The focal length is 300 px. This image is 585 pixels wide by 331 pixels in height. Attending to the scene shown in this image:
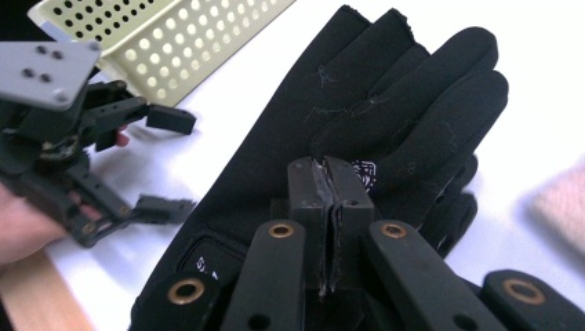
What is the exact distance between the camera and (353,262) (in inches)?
3.06

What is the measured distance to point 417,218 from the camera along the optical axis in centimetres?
11.5

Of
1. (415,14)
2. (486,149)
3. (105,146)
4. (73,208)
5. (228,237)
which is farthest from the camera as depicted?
(415,14)

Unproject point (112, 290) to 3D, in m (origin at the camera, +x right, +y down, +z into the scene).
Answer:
(-0.130, 0.091, 0.216)

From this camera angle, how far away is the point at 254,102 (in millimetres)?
285

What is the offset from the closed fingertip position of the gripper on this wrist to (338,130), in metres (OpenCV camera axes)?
(0.009, -0.020, 0.002)

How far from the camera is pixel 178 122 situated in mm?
268

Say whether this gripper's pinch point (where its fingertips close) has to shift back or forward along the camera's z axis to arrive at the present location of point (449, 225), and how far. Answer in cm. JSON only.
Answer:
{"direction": "forward", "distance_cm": 5.7}

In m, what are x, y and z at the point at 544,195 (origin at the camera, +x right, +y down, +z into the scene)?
(0.140, 0.017, 0.165)

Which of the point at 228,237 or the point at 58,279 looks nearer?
the point at 228,237

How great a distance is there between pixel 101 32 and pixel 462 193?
453 millimetres

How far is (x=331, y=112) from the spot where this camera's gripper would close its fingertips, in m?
0.029

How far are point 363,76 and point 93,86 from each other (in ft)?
0.713

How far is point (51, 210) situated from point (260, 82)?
0.198m

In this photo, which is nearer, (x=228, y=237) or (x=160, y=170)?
(x=228, y=237)

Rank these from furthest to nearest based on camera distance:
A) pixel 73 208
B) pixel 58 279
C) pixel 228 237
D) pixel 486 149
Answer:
1. pixel 58 279
2. pixel 486 149
3. pixel 73 208
4. pixel 228 237

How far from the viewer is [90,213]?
0.628 ft

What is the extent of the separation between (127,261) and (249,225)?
0.147 metres

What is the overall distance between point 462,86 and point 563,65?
0.190m

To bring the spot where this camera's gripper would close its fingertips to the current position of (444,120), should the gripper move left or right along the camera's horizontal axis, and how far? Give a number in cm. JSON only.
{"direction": "right", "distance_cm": 4.5}

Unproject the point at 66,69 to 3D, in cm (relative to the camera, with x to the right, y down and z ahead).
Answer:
(-13.0, -5.5, 17.2)

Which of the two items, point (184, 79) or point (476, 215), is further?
point (184, 79)

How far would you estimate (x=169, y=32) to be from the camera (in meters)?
0.267

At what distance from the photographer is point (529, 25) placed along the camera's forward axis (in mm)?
253

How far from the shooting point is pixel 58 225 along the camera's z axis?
196 mm

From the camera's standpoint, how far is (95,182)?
196 millimetres

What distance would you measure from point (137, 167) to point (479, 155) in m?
0.280
